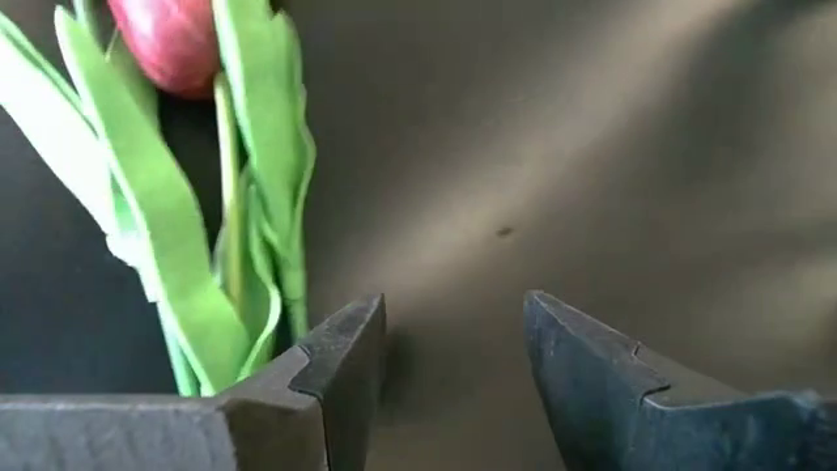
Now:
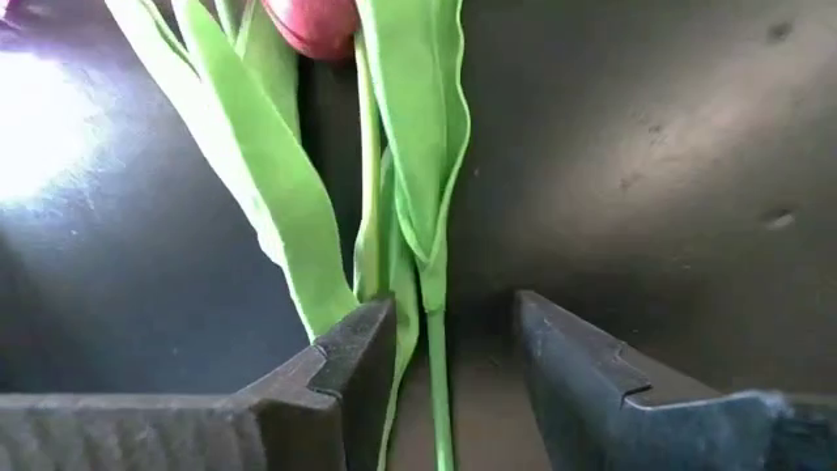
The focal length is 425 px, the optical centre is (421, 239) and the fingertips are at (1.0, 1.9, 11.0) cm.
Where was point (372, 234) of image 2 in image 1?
[233, 235]
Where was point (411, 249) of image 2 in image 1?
[272, 245]
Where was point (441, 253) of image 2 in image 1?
[299, 250]
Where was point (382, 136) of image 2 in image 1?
[241, 154]
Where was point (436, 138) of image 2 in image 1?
[289, 156]
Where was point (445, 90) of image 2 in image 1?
[294, 125]
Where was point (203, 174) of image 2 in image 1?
[38, 181]
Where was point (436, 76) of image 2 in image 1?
[287, 113]
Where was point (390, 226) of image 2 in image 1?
[249, 230]
